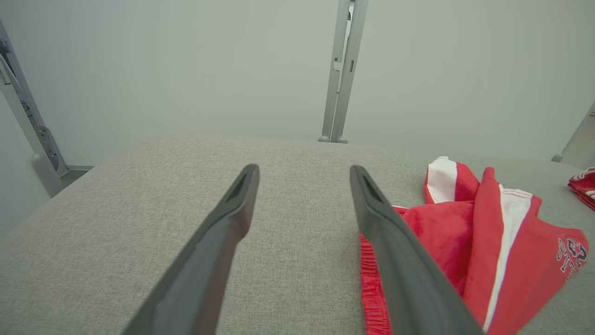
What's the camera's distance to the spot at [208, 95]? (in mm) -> 735mm.
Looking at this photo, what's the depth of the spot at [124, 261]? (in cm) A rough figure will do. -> 22cm.
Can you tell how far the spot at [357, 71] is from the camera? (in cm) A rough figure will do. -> 71cm.
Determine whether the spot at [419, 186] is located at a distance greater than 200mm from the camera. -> Yes.
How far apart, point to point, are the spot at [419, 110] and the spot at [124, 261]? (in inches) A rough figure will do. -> 34in.
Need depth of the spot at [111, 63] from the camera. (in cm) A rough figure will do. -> 67cm.
